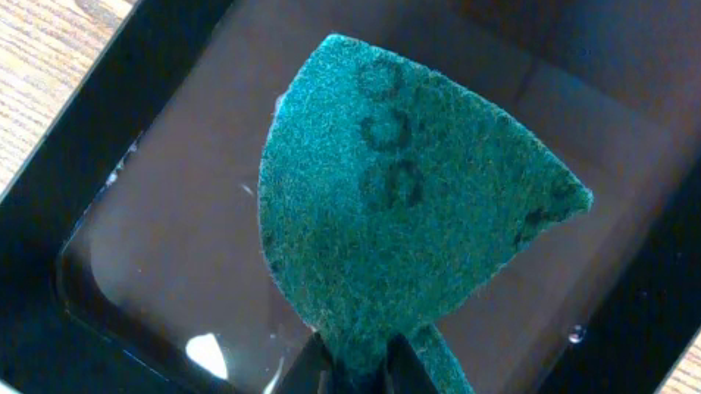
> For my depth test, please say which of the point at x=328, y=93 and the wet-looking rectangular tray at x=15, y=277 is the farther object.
The wet-looking rectangular tray at x=15, y=277.
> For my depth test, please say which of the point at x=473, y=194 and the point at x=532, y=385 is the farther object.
The point at x=532, y=385.
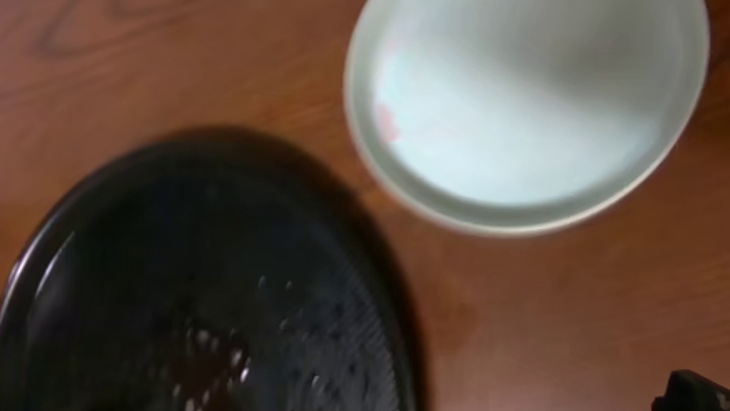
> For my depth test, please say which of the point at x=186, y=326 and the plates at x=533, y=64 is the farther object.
The point at x=186, y=326.
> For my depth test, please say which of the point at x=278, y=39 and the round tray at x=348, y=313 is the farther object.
The point at x=278, y=39.
